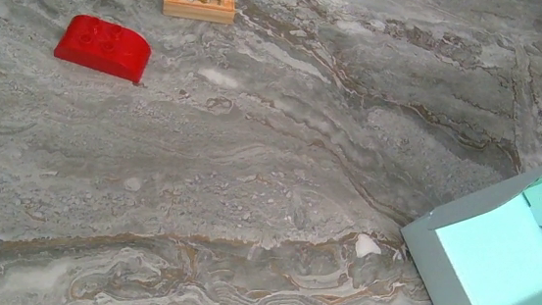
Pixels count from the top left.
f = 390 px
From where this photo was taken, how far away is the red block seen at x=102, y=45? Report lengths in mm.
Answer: 277 millimetres
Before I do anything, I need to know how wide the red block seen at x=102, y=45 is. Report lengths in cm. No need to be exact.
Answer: 4 centimetres
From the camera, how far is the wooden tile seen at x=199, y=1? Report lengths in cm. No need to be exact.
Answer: 32 centimetres
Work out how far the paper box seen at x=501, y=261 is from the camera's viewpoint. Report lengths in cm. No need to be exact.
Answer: 33 centimetres
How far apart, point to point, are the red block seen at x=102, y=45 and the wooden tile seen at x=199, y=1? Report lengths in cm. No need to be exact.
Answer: 9 centimetres
